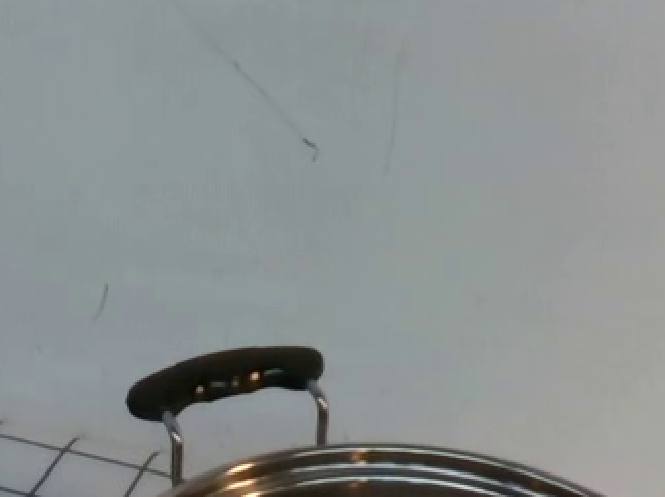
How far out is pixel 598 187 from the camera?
577 millimetres

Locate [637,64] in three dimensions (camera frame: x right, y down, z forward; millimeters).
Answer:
(130, -79, 544)

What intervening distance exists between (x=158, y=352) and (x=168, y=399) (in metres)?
0.236

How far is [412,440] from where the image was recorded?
0.681 metres

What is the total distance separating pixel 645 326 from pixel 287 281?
17.9 cm

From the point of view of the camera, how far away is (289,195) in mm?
620

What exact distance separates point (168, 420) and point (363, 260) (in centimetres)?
19.8

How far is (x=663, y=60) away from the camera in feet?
1.774

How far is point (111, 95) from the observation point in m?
0.618

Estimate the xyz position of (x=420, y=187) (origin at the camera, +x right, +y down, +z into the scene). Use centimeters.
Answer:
(4.2, -2.9, 59.9)

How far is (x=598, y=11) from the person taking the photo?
21.16 inches

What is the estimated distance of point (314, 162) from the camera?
0.607 meters

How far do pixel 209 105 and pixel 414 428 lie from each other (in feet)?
0.688

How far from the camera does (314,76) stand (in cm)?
58.4

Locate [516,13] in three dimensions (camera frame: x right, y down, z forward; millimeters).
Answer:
(79, -102, 545)

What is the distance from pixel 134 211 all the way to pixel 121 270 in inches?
1.56

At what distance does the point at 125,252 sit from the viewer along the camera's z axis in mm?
665

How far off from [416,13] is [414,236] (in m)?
0.114
